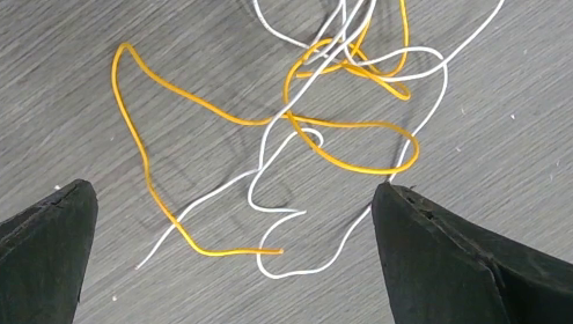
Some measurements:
Input: Which of these is closer to the viewer: the spot at <336, 301> or the spot at <243, 31>?
A. the spot at <336, 301>
B. the spot at <243, 31>
Output: B.
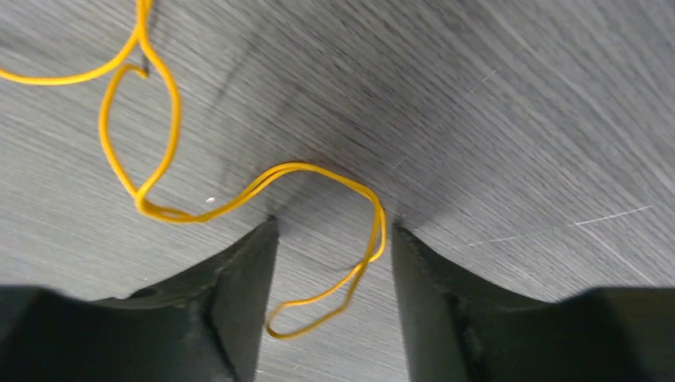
Input: Which of these is closer to the viewer: the spot at <446, 134> or the spot at <485, 229>?
A. the spot at <446, 134>
B. the spot at <485, 229>
Output: A.
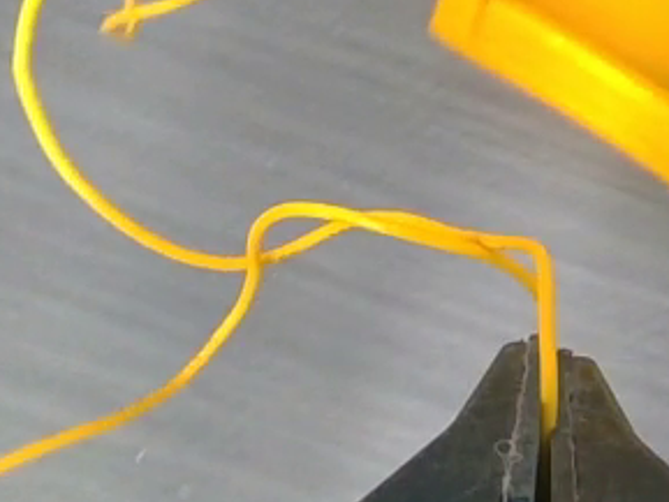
Input: Which of these is closer to the viewer: the spot at <91, 163> or the spot at <596, 114>?
A. the spot at <91, 163>
B. the spot at <596, 114>
Output: B.
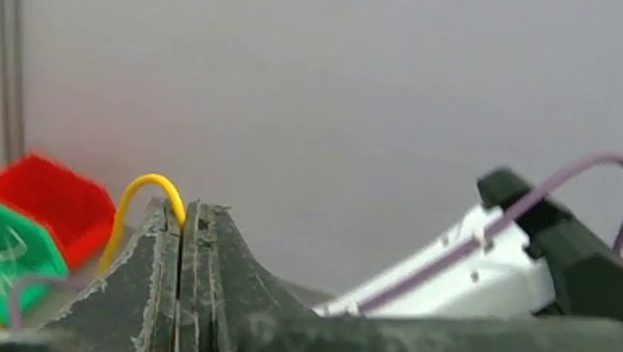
Input: Which of these is closer to the viewer: the spot at <322, 246> or the spot at <453, 113>?
A. the spot at <453, 113>
B. the spot at <322, 246>
Output: A.
